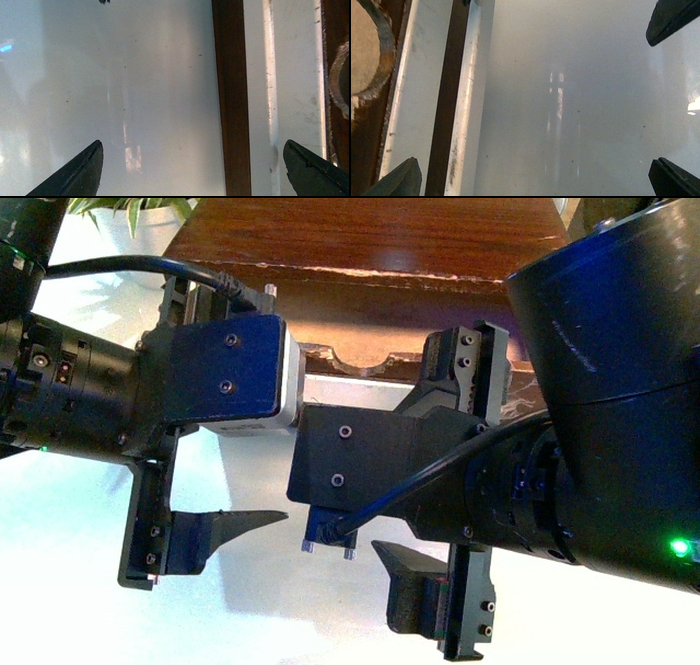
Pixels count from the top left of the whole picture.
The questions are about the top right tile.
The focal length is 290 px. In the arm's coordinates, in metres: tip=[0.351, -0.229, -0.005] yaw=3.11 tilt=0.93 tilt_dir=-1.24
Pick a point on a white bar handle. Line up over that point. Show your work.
White bar handle: pixel (463, 111)
Spot straight below the gripper: (598, 190)
Error right in the picture ≈ -0.027 m
Error up in the picture ≈ 0.021 m
Picture right, in the arm's axes = (cos(yaw), sin(yaw)) = (cos(3.11), sin(3.11)) = (-1.000, 0.032)
Picture up, in the arm's axes = (-sin(yaw), cos(yaw)) = (-0.032, -1.000)
Move = error right × picture right + error up × picture up = -0.027 × (-1.000, 0.032) + 0.021 × (-0.032, -1.000) = (0.026, -0.022) m
New position = tip + move = (0.351, -0.229) + (0.026, -0.022) = (0.377, -0.251) m
Length of the move = √(0.026² + (-0.022)²) = 0.034 m
Lined up before the move (within 0.02 m)? 0.034 ≥ 0.02, so no
